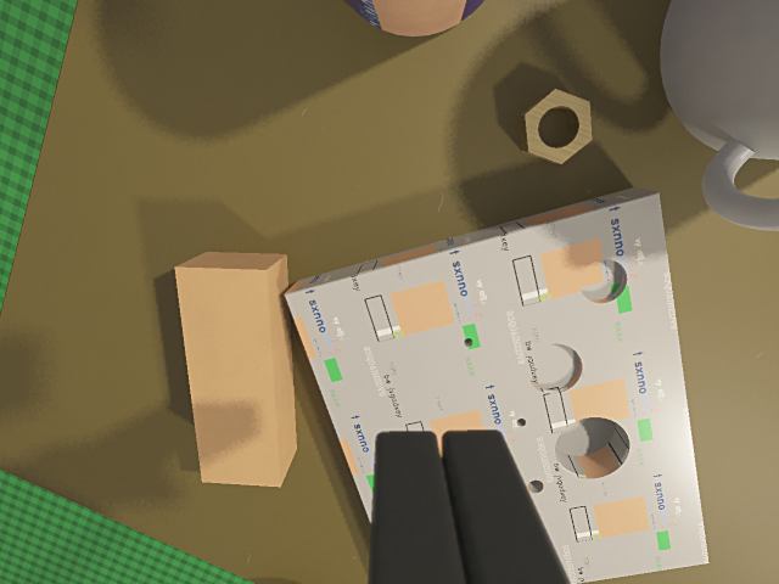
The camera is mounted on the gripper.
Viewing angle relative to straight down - 18 deg
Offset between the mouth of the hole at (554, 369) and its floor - 0.004 m
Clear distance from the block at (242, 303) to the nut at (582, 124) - 0.120 m
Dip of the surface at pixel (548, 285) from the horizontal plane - 0 deg
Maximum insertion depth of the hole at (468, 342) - 0.004 m
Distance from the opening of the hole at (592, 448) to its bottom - 0.018 m
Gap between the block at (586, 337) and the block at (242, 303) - 0.005 m
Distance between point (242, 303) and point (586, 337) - 0.153 m
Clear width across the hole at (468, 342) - 0.004 m
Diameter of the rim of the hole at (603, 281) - 0.020 m
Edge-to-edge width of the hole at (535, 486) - 0.008 m
